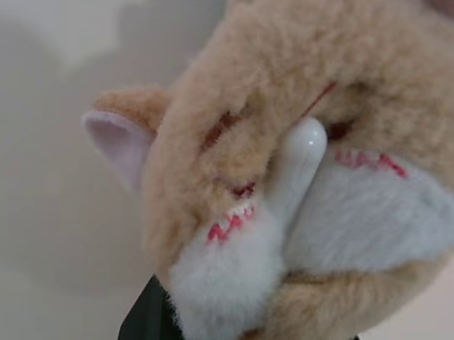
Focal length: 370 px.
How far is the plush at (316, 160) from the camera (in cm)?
6.1
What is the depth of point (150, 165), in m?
0.063
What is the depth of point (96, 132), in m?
0.081
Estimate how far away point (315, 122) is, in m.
0.057
